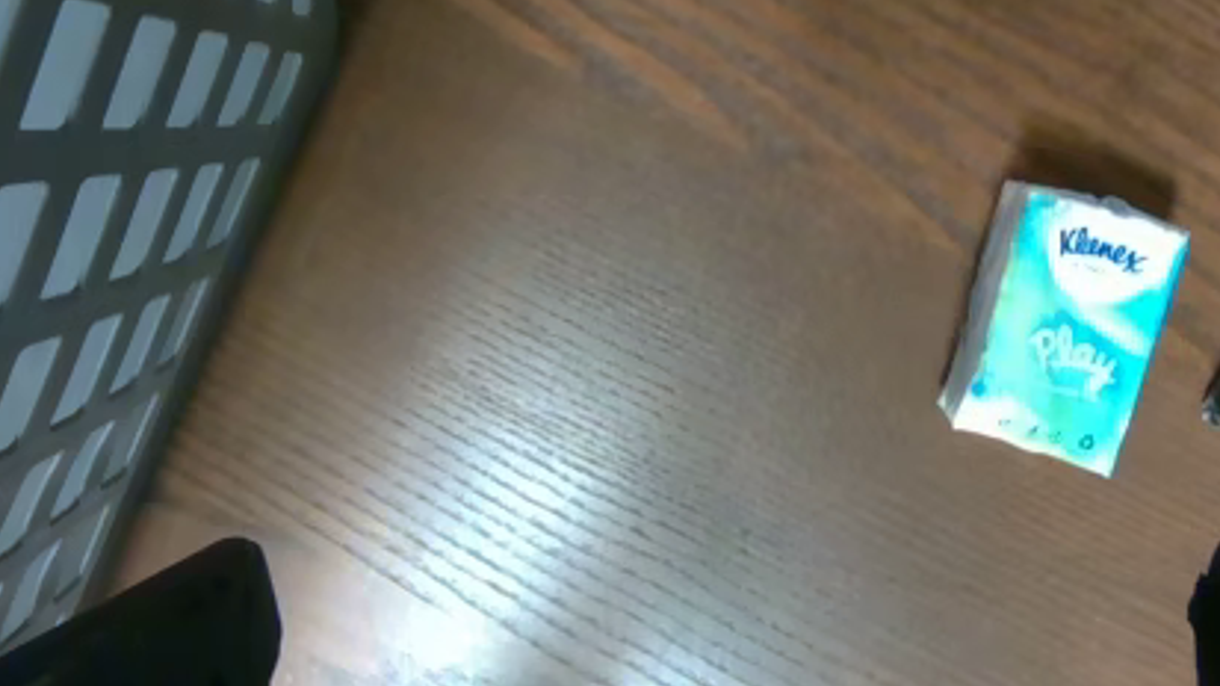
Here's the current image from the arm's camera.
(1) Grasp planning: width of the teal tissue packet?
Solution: ~2.1 in.
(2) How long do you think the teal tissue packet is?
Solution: ~2.9 in.
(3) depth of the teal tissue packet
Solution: ~10.8 in.
